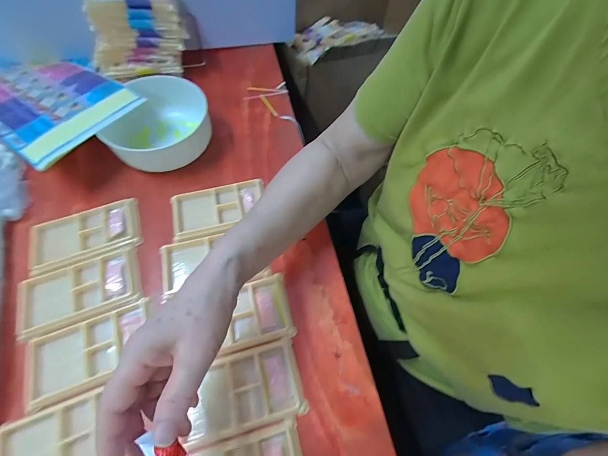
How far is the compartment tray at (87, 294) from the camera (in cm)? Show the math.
Endpoints: (16, 314), (139, 271)
True size: about 16.7 cm
Size in pixels = sqrt((139 - 16)^2 + (314 - 271)^2) = 130 px
Focal length: about 280 px
Distance from the camera = focal length * true size / size in pixels = 280 * 16.7 / 130 = 36.0 cm
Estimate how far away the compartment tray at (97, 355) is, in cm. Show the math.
Endpoints: (25, 358), (153, 307)
True size: about 16.1 cm
Size in pixels = sqrt((153 - 25)^2 + (358 - 307)^2) = 138 px
Distance from the camera = focal length * true size / size in pixels = 280 * 16.1 / 138 = 32.7 cm
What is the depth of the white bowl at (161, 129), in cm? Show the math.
Endpoints: (96, 133), (212, 133)
True size: about 18.7 cm
Size in pixels = 212 - 96 = 116 px
Distance from the camera = focal length * true size / size in pixels = 280 * 18.7 / 116 = 45.1 cm
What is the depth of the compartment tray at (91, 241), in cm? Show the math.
Endpoints: (29, 252), (140, 219)
True size: about 16.3 cm
Size in pixels = sqrt((140 - 29)^2 + (252 - 219)^2) = 116 px
Distance from the camera = focal length * true size / size in pixels = 280 * 16.3 / 116 = 39.3 cm
